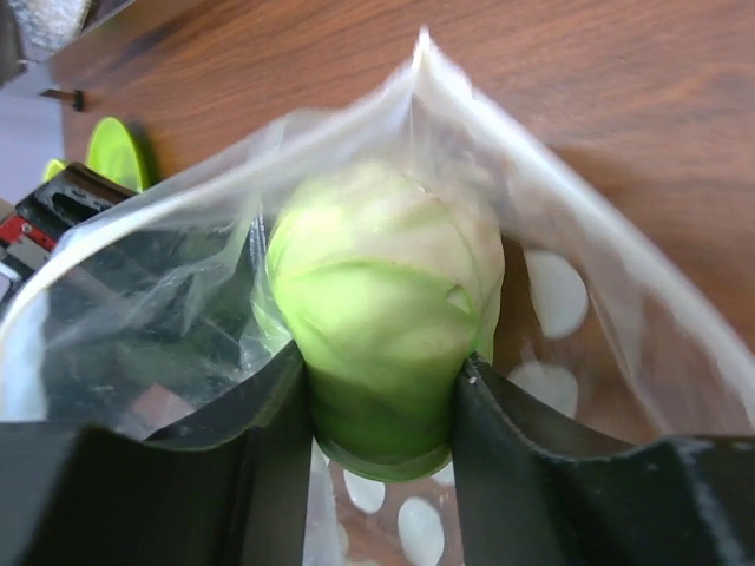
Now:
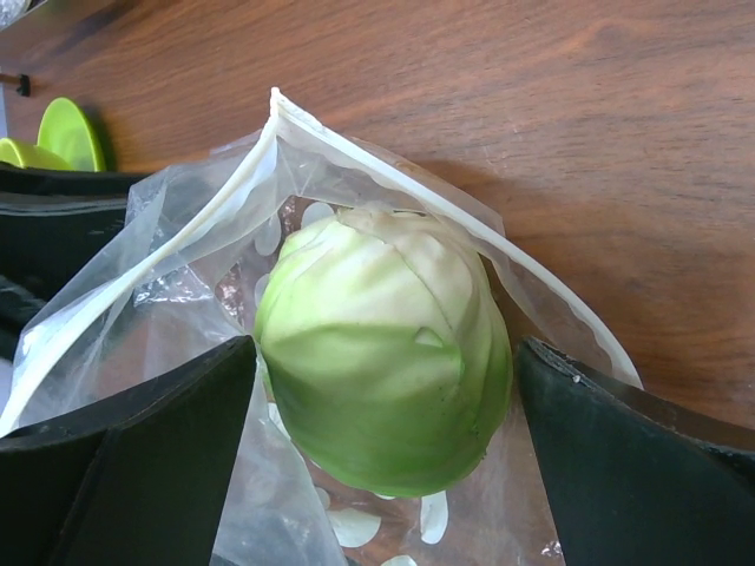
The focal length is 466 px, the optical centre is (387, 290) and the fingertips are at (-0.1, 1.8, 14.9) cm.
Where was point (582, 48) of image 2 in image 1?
[689, 98]
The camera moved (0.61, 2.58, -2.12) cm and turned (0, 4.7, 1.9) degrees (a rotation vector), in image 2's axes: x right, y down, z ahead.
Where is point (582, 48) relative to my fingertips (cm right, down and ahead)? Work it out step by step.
Match in image 1: (689, 98)
Lens distortion: small
With the camera's turn undone = (689, 98) rotated by (0, -4.7, -1.9) degrees = (631, 98)
Shift in y = 98 - 48 = 50 px
Pixels from centre = 98 - 290 = -192 px
Depth = (focal length * move down - pixels from centre * move ahead) / shift = (466 * 2.58 - (-192) * (-2.12)) / 50 = (1202.28 - 407.04) / 50 = 795.24 / 50 = 15.9 cm
Right of the camera ~ 6.8 cm
Down from the camera ~ -8.4 cm
From the fingertips = (right, down, depth) - fingertips = (6.8, -8.4, 15.9) - (-0.1, 1.8, 14.9) = (6.9, -10.2, 1.0) cm
Between the fingers? no
